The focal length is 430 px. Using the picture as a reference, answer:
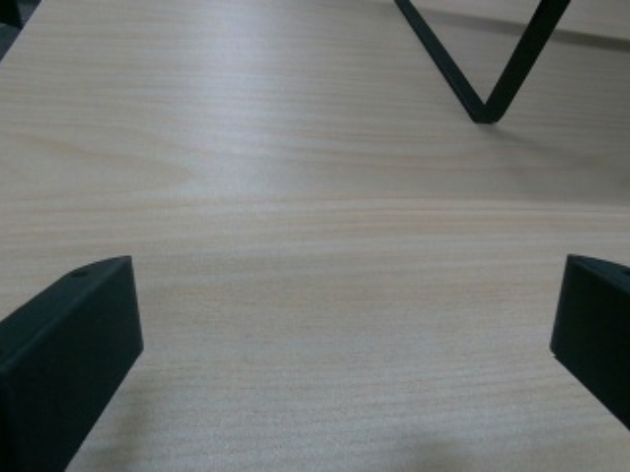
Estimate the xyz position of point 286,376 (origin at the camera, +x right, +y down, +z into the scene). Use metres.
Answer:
(-0.009, 0.043, 0.131)

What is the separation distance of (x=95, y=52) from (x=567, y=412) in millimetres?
272

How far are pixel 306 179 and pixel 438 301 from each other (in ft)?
0.25

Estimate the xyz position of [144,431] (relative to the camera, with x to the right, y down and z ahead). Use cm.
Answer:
(-4.6, 5.3, 11.3)

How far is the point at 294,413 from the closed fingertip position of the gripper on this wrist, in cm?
4.7

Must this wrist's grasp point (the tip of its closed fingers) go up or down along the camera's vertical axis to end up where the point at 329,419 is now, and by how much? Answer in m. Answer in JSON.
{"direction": "down", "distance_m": 0.046}

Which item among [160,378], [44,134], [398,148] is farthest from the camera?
[398,148]

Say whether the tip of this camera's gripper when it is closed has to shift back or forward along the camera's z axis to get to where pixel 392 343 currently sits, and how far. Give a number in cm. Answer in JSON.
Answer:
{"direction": "forward", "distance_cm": 3.2}

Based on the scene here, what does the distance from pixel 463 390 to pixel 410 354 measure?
0.02 metres

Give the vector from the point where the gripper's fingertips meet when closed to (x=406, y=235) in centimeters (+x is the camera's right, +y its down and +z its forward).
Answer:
(3.1, -0.8, 6.7)

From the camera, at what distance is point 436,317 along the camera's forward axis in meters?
0.16

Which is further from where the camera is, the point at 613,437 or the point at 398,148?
the point at 398,148

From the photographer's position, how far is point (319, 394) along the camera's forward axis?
0.13m

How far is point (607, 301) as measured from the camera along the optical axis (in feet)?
0.26

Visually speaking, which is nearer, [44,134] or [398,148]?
[44,134]

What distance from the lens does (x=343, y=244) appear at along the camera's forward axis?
17.1 centimetres

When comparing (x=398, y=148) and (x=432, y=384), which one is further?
(x=398, y=148)

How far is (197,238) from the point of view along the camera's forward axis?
0.16 meters

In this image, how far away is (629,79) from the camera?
35.3 centimetres

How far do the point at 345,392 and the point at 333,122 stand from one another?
0.14 m

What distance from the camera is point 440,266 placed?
0.17 meters

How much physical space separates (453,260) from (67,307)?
0.475 ft

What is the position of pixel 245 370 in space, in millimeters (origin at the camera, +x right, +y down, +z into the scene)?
(-21, 41, 130)

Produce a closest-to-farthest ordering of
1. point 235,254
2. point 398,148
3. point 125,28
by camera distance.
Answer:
point 235,254 < point 398,148 < point 125,28

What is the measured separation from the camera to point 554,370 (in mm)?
149

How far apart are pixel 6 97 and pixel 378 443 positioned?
212 mm

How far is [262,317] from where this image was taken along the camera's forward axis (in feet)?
0.47
